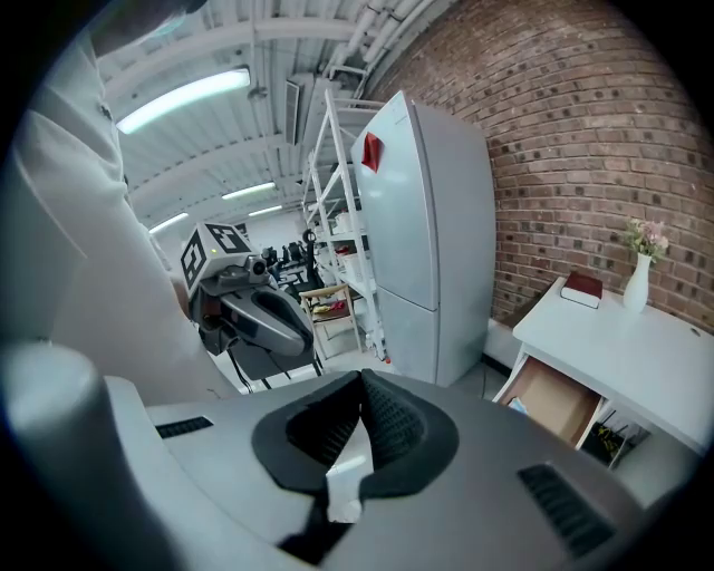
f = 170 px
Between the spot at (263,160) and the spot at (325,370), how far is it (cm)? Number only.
436.9
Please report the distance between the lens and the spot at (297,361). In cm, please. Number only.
91.3
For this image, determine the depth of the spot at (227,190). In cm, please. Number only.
363.3
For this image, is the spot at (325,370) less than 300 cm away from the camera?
Yes
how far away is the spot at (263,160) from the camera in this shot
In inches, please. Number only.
118.3
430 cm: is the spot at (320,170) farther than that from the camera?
No
